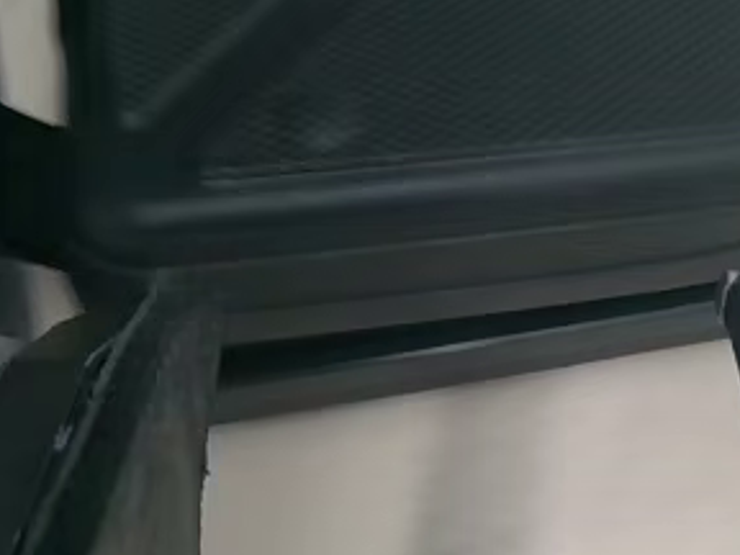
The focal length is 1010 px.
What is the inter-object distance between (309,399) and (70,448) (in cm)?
12.2

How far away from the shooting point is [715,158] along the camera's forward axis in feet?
0.470

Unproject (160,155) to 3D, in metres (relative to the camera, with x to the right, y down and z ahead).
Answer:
(-0.028, -0.017, 0.137)

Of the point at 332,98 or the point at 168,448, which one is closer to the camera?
the point at 168,448

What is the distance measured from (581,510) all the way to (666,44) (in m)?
0.084

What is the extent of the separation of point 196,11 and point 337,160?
0.032m

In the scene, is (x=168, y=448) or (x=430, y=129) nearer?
(x=168, y=448)

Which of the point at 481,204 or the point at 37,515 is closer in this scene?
the point at 37,515

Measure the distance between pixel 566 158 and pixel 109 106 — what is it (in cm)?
6.4

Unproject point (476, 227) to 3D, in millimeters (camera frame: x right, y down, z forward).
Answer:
(15, -7, 142)

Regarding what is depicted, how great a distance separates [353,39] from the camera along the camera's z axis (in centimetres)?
14.6

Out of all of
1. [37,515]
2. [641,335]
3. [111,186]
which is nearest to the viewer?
[37,515]

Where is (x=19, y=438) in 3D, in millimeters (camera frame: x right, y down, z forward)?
(-22, 10, 65)

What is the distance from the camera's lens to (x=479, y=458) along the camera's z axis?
18.8 cm

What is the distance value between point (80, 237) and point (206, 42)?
3.3cm

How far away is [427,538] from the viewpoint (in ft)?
0.600

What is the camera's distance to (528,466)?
0.187m

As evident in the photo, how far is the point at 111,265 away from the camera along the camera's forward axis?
0.447ft

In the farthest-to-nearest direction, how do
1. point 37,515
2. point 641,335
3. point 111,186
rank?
point 641,335 > point 111,186 > point 37,515

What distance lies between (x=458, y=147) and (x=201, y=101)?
0.036m

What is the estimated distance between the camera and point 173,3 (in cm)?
14.7

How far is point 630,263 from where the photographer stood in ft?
0.521

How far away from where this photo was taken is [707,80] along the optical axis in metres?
0.148
